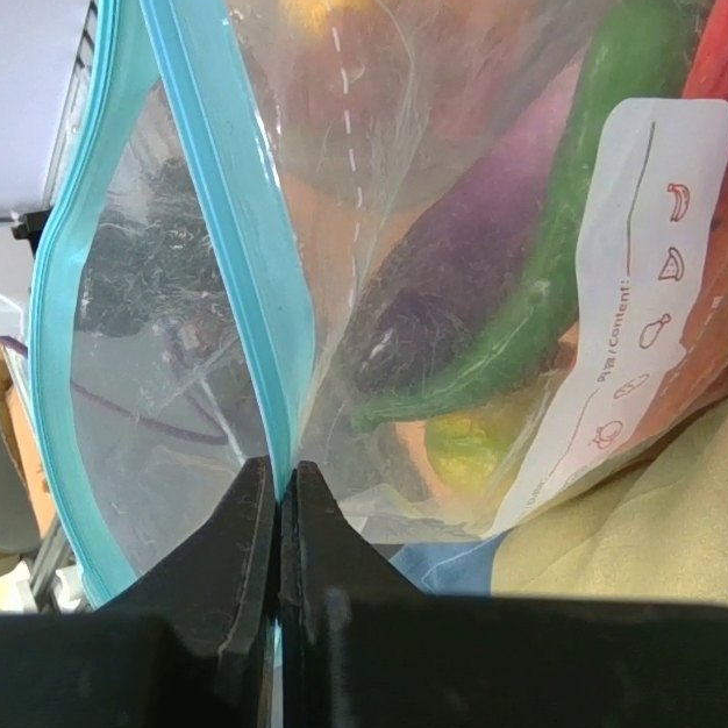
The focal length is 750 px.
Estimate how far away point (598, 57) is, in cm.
15.9
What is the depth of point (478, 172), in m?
0.166
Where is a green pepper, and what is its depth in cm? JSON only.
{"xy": [641, 52], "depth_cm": 16.0}
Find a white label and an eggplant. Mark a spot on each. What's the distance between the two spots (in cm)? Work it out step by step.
White label: pixel (666, 136), depth ≈ 16.5 cm
Eggplant: pixel (444, 279), depth ≈ 17.2 cm
Gap across the image ≈ 5.7 cm
Depth gap = 17.2 − 16.5 = 0.7 cm
Distance = √(gap across the image² + depth gap²) = √(5.7² + 0.7²) = 5.7 cm
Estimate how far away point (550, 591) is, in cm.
26.2
